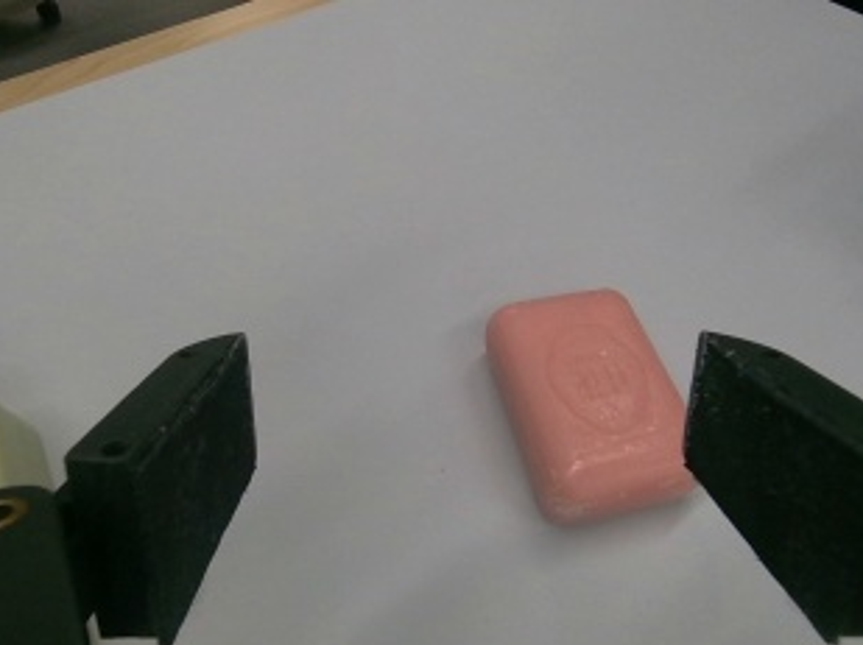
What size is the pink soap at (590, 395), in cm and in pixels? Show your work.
True size ≈ 7.5 cm
Endpoints: (557, 297), (629, 508)
Size in the image = √((629 - 557)² + (508 - 297)²) = 223 px
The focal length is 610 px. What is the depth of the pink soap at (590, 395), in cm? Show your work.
Distance from the camera = focal length · true size / size in the image = 610 · 7.5 / 223 = 20.5 cm
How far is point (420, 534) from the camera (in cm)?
19.6
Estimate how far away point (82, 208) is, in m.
0.286
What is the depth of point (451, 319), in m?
0.247
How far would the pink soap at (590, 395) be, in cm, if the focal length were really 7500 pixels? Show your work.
Distance from the camera = focal length · true size / size in the image = 7500 · 7.5 / 223 = 252.2 cm
